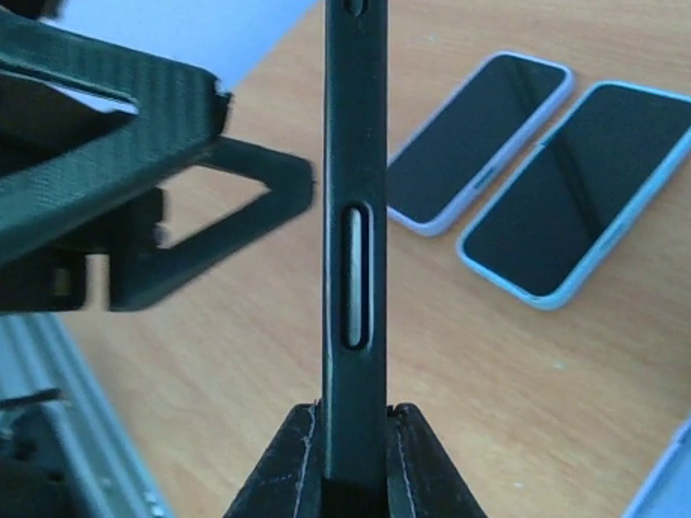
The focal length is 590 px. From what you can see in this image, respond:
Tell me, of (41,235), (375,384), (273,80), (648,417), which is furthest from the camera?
(273,80)

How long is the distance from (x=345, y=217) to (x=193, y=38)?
65.0 centimetres

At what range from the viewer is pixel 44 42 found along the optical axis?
113 mm

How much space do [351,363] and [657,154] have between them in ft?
1.01

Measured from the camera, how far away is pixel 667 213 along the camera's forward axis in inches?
12.20

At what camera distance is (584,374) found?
0.29 meters

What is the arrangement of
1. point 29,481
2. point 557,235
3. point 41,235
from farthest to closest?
point 29,481 → point 557,235 → point 41,235

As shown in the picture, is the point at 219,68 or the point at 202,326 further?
the point at 219,68

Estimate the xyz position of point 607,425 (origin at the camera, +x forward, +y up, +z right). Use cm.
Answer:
(27.1, -7.5, 11.9)

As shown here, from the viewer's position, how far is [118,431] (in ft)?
1.41

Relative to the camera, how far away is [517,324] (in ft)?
1.05

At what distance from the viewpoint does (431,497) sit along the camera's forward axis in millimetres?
65

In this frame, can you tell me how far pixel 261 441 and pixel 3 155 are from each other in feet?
0.83

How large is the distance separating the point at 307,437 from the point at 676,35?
398 millimetres

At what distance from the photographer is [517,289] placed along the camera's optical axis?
0.32 m

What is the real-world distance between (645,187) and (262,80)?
40.9cm

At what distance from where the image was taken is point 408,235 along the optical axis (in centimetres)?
39.2

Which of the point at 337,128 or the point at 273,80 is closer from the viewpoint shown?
the point at 337,128

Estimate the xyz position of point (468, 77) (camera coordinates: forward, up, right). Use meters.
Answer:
(0.428, 0.134, 0.091)

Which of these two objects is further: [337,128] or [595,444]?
[595,444]

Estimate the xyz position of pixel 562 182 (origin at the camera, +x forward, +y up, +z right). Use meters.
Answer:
(0.339, 0.044, 0.126)

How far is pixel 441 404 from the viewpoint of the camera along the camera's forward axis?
12.51 inches

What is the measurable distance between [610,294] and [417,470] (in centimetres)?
26.4
